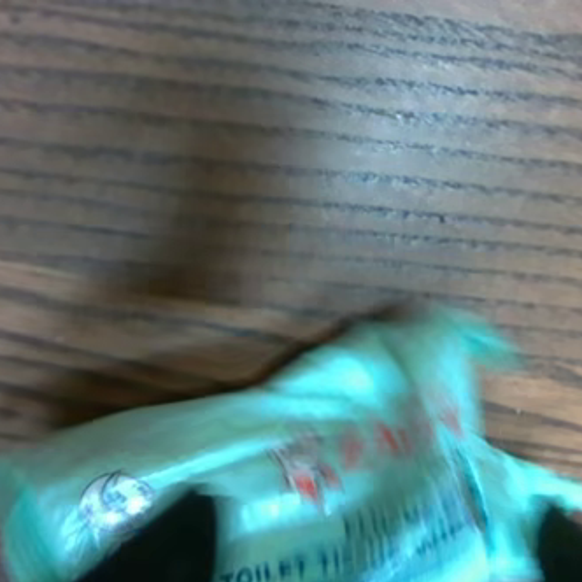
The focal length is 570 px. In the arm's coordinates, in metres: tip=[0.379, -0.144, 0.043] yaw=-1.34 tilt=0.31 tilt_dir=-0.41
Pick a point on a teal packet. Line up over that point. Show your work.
Teal packet: at (379, 511)
Going straight down, the gripper lands at: (348, 452)
Gap right in the picture ≈ 0.006 m
Gap up in the picture ≈ -0.011 m
Picture right, in the arm's axes = (cos(yaw), sin(yaw)) = (cos(-1.34), sin(-1.34)) = (0.229, -0.973)
Picture up, in the arm's axes = (-sin(yaw), cos(yaw)) = (0.973, 0.229)
Move = gap right · picture right + gap up · picture up = 0.006 · (0.229, -0.973) + (-0.011) · (0.973, 0.229) = (-0.009, -0.008) m
Goal = tip + move = (0.379, -0.144) + (-0.009, -0.008) = (0.370, -0.152) m
Length of the move = √((-0.009)² + (-0.008)²) = 0.012 m
Lined up already (within 0.02 m)? 0.012 < 0.02, so yes
